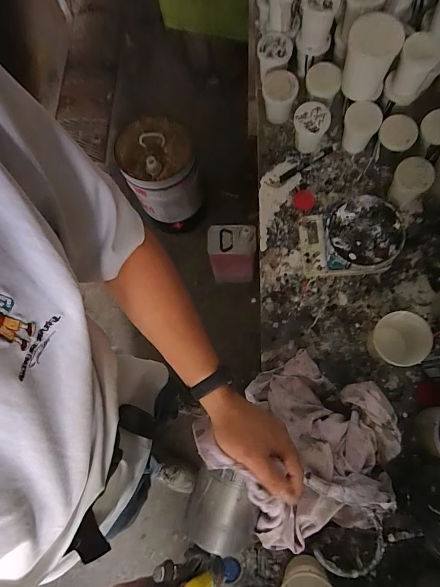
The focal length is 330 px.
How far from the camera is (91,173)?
0.992 ft

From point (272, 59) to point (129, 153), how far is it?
0.612m

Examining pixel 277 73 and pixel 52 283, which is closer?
pixel 52 283

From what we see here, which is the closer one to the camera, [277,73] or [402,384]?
[402,384]

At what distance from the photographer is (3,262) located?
219 millimetres

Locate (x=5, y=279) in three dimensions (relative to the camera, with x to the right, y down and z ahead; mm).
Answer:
(-134, -6, 219)

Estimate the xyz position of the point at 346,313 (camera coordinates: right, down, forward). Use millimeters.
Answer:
(260, 45, 643)

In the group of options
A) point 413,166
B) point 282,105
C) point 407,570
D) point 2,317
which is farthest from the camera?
point 282,105

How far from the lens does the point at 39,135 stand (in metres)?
0.269

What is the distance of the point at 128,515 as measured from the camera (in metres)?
0.549

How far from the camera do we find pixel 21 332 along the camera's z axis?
233 mm

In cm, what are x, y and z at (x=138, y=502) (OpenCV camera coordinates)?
(-14.9, 39.1, 57.4)

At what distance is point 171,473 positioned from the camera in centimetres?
111.4

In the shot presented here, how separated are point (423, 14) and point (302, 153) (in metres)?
0.422

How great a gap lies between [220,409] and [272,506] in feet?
0.383

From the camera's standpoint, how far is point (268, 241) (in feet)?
2.309

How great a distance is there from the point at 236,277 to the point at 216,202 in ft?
1.375

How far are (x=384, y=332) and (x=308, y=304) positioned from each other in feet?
0.514

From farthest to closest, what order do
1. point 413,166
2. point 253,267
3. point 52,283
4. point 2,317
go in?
point 253,267
point 413,166
point 52,283
point 2,317

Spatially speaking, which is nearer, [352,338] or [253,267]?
[352,338]

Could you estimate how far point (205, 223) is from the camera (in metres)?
1.640

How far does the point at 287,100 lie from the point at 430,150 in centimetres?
31.1

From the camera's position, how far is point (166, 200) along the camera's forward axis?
4.110ft
